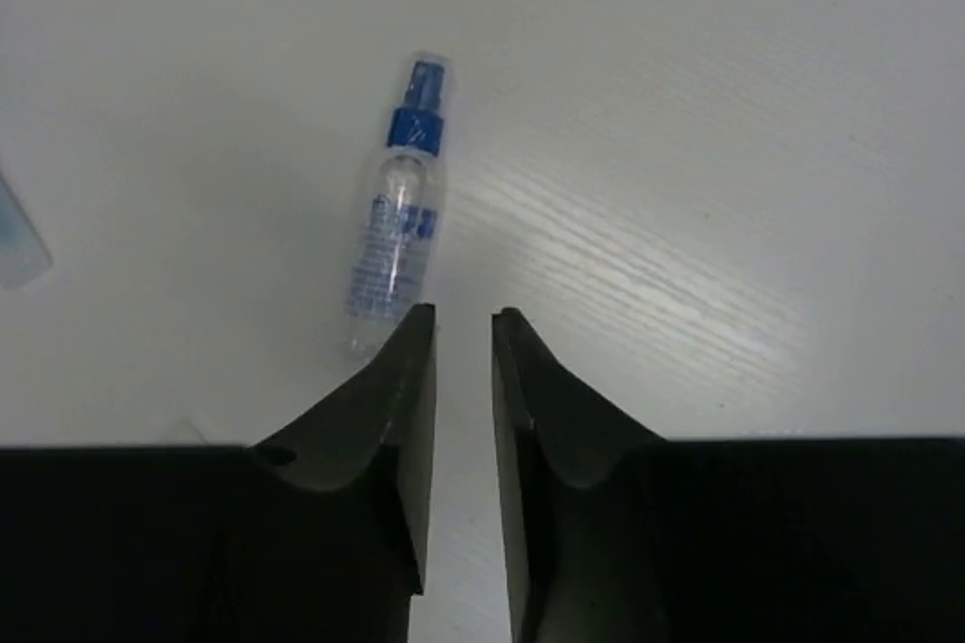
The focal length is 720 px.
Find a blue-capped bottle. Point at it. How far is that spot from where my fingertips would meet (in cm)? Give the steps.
Where the fingertips would meet: pixel (463, 324), depth ≈ 14.9 cm
Blue-capped bottle: pixel (401, 216), depth ≈ 28.8 cm
Forward = object depth - fingertip depth = 28.8 - 14.9 = 13.9 cm
Right of the fingertips ≈ -2.8 cm
Down from the fingertips ≈ -2.3 cm
Distance = √(forward² + right² + down²) = √(13.9² + (-2.8)² + (-2.3)²) = 14.4 cm
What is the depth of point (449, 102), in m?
0.316
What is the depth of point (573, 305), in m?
0.312
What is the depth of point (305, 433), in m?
0.083
